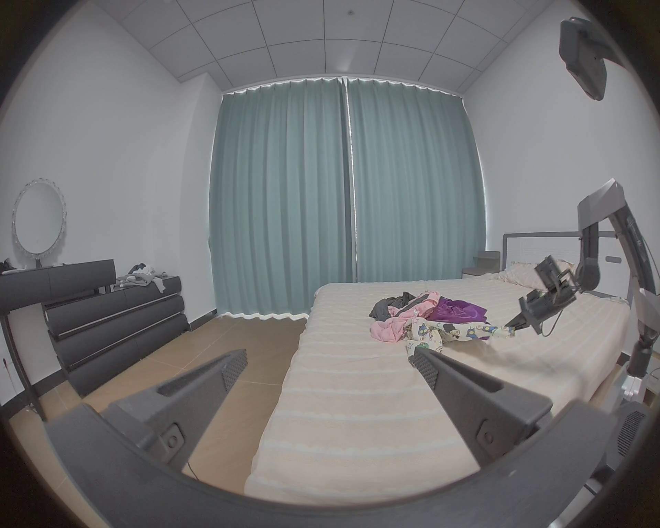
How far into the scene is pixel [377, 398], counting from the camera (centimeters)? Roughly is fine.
I'd say 32 centimeters.

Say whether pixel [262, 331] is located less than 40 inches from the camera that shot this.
no

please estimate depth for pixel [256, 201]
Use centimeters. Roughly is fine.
Somewhere near 175 centimeters.

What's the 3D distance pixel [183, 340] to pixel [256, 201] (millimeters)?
Just about 1529 millimeters.

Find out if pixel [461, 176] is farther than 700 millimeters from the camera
yes

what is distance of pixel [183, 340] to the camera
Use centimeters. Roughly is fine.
123 centimeters or so.

